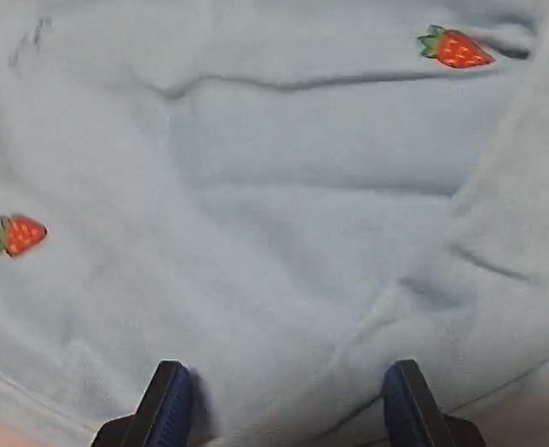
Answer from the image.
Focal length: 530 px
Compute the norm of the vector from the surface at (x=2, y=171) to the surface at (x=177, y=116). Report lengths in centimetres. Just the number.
6.6
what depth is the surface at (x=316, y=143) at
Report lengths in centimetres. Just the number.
13.7
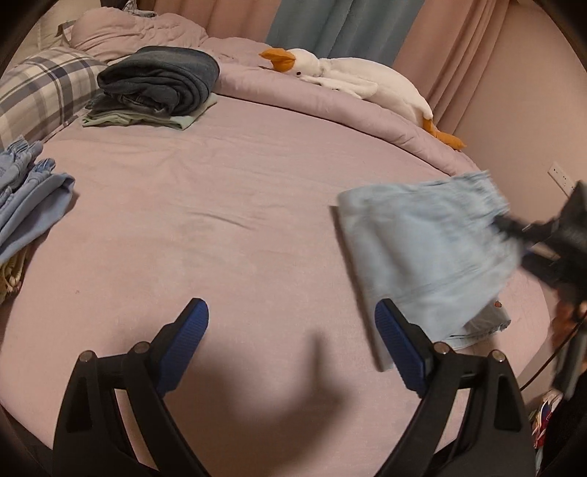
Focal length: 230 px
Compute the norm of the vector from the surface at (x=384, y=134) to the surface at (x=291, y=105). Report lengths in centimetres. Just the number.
27.2
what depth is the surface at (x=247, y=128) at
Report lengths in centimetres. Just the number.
35.8
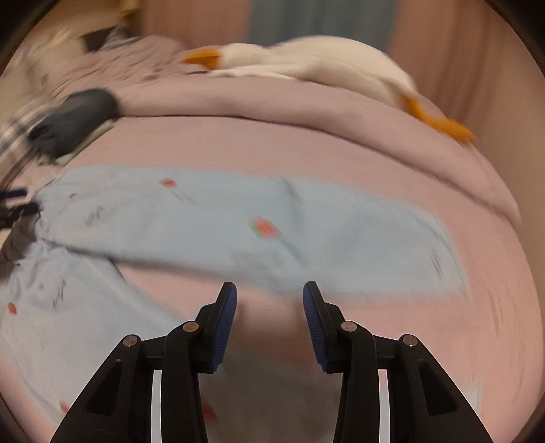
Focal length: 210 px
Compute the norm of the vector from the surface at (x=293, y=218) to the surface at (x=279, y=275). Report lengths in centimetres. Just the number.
6.4
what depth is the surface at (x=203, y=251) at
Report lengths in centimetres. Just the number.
17.8
